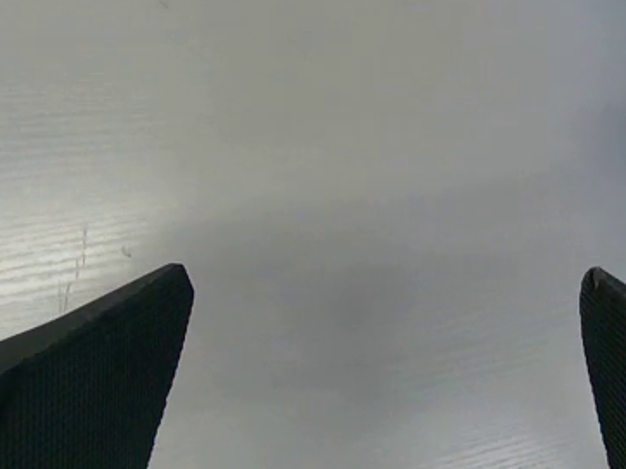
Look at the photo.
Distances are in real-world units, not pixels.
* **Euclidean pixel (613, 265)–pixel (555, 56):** 13.4 centimetres
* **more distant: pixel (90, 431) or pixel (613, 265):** pixel (613, 265)
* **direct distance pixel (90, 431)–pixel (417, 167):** 28.9 centimetres
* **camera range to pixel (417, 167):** 37.5 centimetres
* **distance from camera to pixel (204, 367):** 34.8 centimetres
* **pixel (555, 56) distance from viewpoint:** 39.7 centimetres
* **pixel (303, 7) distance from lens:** 36.5 centimetres
